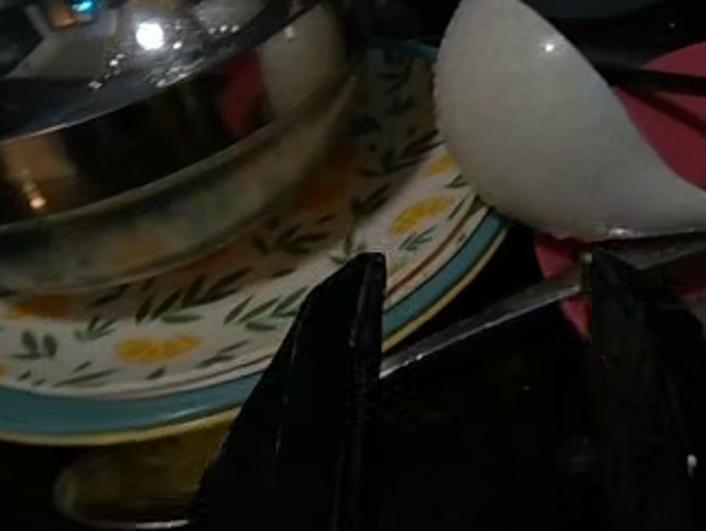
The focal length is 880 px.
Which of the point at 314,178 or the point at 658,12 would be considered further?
the point at 658,12

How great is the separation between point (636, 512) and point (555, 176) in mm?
137

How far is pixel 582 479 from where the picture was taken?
0.206m

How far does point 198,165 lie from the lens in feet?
0.743

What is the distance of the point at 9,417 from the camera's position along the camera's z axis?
0.770ft

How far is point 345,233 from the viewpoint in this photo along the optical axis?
0.878 ft

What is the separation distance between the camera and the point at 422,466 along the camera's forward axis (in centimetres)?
21.9

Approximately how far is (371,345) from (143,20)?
239 millimetres

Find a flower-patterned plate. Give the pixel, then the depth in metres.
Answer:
(167, 325), 0.255 metres

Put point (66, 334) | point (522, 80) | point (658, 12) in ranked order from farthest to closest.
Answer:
point (658, 12) → point (66, 334) → point (522, 80)

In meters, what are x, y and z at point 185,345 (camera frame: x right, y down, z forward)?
(-0.045, 0.022, 0.245)

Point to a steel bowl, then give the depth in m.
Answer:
[86, 93], 0.296 m

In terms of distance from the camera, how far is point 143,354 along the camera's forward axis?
24.6 cm

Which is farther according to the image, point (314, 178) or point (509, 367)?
point (314, 178)

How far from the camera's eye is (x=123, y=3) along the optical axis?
30.7 cm

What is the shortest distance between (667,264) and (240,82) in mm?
126

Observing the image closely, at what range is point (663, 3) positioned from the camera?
37.8 cm

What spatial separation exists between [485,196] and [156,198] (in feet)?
0.285

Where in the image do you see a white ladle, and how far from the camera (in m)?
(536, 119), 0.207 m

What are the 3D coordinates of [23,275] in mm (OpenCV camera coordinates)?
(-90, 3, 248)
